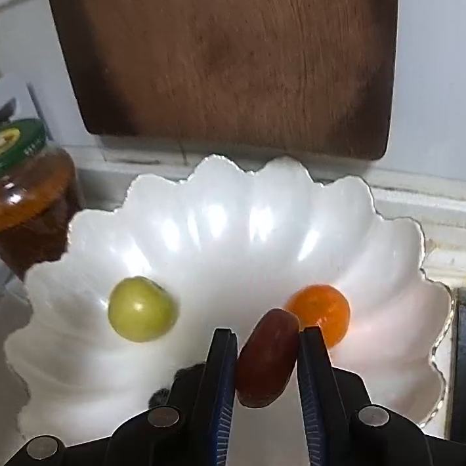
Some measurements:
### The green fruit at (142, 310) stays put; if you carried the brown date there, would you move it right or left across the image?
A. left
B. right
A

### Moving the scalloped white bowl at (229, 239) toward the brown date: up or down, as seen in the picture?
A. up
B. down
B

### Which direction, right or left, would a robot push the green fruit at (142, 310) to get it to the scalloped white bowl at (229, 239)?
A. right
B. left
A

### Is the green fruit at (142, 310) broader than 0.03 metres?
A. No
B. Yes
B

